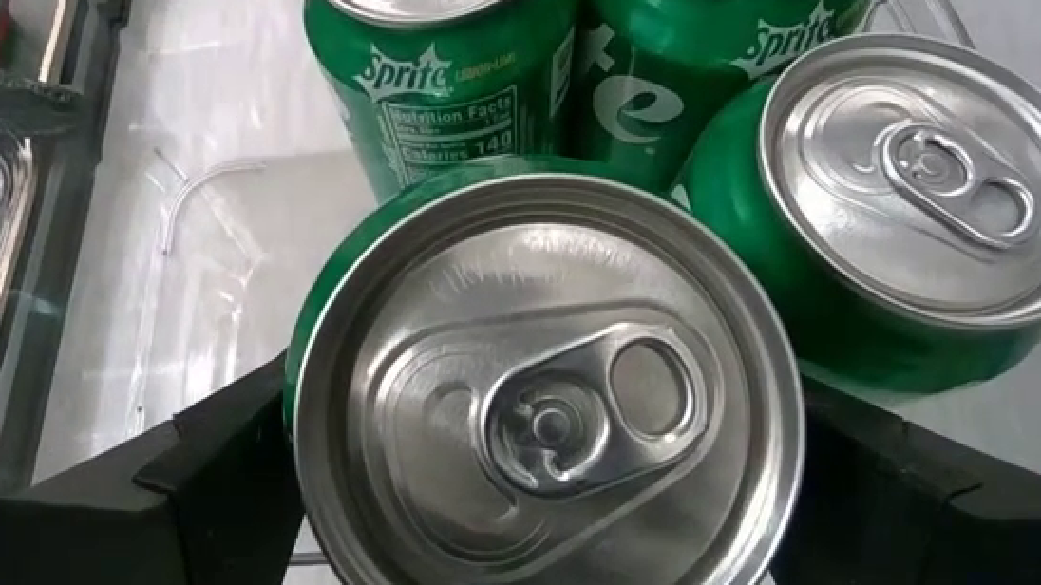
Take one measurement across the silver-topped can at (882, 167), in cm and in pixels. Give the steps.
Physical span ≈ 5.7 cm
Edge pixels: (801, 59), (1023, 355)
Span in pixels = √((1023 − 801)² + (355 − 59)²) = 370 px
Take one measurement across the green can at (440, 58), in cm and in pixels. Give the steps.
Physical span ≈ 5.4 cm
Edge pixels: (318, 58), (570, 58)
Span in pixels = 570 − 318 = 252 px
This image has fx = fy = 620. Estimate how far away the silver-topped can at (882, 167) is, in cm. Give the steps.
Depth = focal length × physical span ÷ span in pixels = 620 × 5.7 ÷ 370 = 9.6 cm
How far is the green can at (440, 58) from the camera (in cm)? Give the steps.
Depth = focal length × physical span ÷ span in pixels = 620 × 5.4 ÷ 252 = 13.3 cm
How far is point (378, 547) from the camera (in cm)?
7.0
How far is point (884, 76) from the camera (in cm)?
10.4
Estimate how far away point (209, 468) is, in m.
0.064
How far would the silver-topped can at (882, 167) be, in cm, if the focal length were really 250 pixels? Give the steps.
Depth = focal length × physical span ÷ span in pixels = 250 × 5.7 ÷ 370 = 3.9 cm
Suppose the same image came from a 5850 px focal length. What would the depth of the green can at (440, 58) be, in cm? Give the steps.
Depth = focal length × physical span ÷ span in pixels = 5850 × 5.4 ÷ 252 = 125.4 cm
